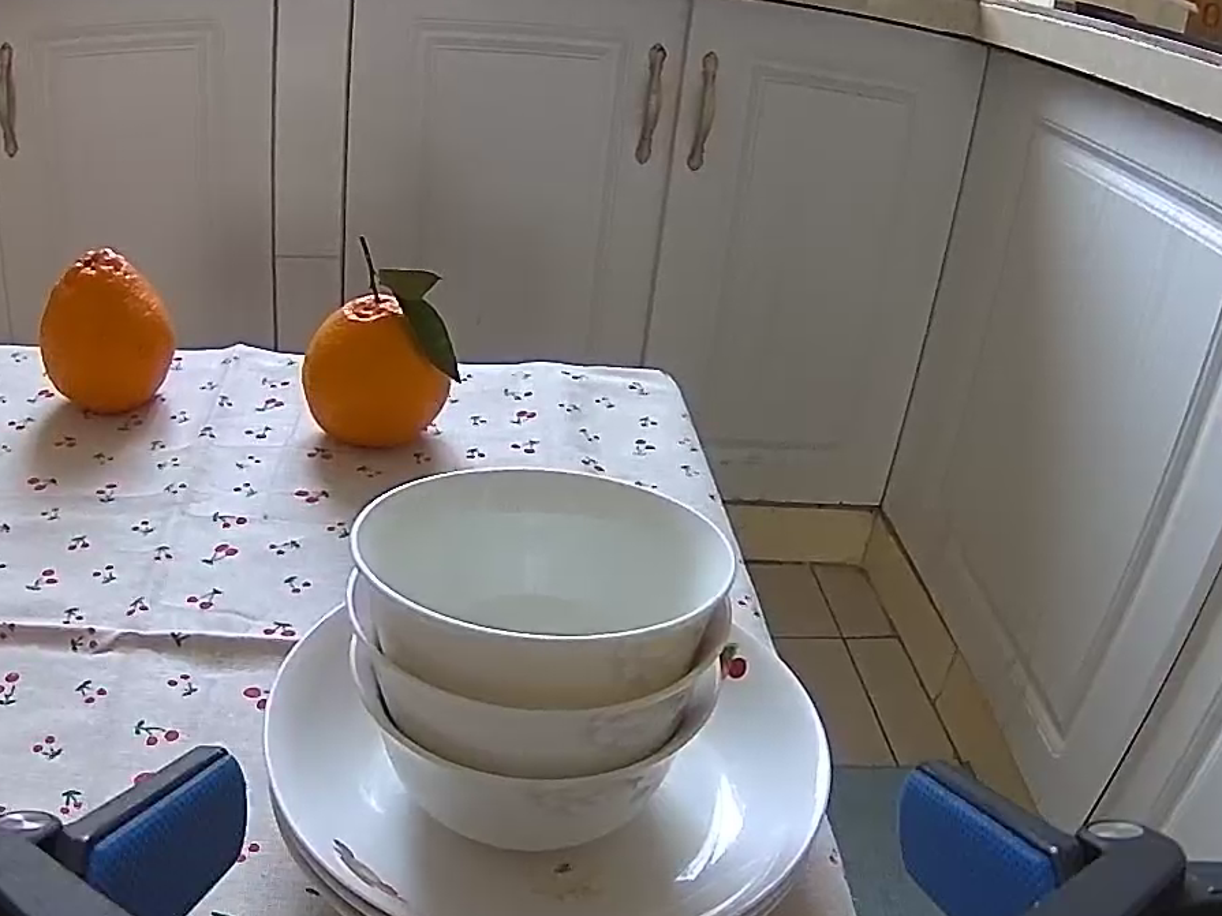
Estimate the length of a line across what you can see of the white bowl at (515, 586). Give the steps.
Real size ~ 9.9 cm
Edges: (366, 588), (728, 588)
Apparent size = 728 - 366 = 362 px
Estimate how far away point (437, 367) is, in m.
0.535
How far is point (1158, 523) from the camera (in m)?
0.795
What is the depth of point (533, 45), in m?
1.062
